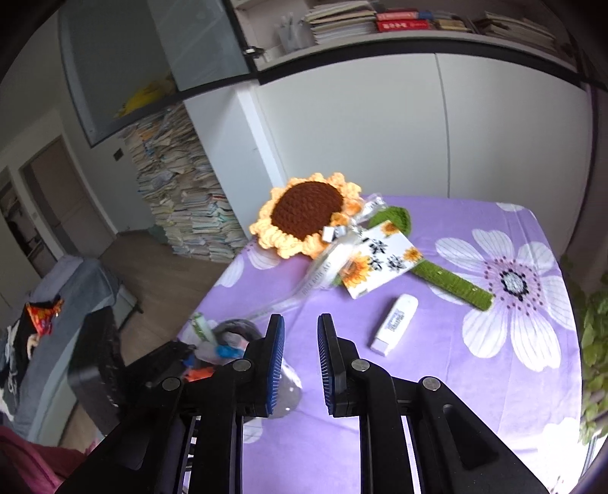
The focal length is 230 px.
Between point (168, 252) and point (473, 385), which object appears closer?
point (473, 385)

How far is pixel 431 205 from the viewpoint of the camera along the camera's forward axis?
39.6 centimetres

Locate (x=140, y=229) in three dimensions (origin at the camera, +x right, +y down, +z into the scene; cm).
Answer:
(-204.8, -38.5, 245.3)

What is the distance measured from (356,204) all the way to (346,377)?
0.326m

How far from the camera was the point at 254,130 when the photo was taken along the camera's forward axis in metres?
0.624

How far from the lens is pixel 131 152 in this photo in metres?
1.037

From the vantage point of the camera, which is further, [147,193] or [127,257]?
[127,257]

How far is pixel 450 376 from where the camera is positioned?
185mm

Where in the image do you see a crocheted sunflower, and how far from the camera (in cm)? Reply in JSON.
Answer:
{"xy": [308, 217], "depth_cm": 36.8}

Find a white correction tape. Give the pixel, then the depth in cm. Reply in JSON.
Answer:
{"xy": [395, 323], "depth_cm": 23.8}

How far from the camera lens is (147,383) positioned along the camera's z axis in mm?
157

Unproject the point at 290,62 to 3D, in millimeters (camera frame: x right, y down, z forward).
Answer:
(-32, -560, 491)

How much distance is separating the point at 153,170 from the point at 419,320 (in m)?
1.417

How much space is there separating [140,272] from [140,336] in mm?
821

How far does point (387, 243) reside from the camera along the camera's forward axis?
0.312 m

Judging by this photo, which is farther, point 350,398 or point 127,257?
point 127,257

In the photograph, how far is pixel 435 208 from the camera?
0.385 meters

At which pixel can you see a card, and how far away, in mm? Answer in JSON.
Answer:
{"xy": [380, 262], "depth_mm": 298}

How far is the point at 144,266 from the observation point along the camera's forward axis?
1.740 metres

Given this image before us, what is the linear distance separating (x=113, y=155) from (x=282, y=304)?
257.5 cm
